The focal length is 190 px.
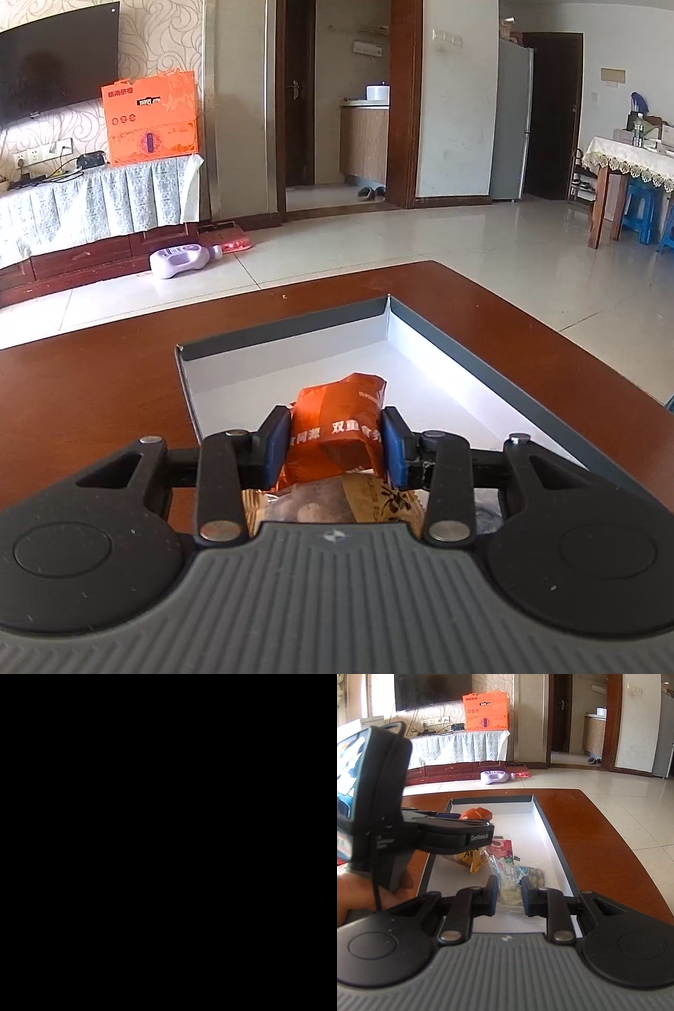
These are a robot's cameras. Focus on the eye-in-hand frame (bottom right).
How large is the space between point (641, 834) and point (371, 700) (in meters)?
3.199

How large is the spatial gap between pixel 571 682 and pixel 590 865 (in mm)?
3706

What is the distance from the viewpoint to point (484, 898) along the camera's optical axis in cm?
9.1

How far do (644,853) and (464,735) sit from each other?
1761mm

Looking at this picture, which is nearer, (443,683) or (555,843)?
(555,843)

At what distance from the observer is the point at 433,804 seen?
457 millimetres

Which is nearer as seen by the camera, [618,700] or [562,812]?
[562,812]

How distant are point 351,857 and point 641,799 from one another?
212.1 centimetres

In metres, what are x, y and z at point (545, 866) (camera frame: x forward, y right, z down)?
(0.275, 0.058, 0.035)

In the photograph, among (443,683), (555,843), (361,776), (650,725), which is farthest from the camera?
(650,725)

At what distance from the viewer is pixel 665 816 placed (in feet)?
4.339

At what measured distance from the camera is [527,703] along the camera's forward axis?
5.666 feet

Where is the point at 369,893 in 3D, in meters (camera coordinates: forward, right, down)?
(0.106, -0.094, 0.037)

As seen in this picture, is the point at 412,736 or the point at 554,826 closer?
the point at 554,826

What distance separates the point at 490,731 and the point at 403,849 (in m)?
1.773

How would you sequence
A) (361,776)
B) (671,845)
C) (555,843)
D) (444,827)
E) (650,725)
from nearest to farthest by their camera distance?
(361,776) < (444,827) < (555,843) < (671,845) < (650,725)

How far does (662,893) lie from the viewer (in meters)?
0.711

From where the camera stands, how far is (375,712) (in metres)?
1.591

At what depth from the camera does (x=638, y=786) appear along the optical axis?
1.891 m

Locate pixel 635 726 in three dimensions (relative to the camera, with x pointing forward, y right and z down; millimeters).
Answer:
(1844, 1811, -1584)

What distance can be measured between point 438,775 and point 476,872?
187.2 centimetres

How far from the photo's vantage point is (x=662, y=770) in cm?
225.7

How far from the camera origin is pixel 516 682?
1.560 m
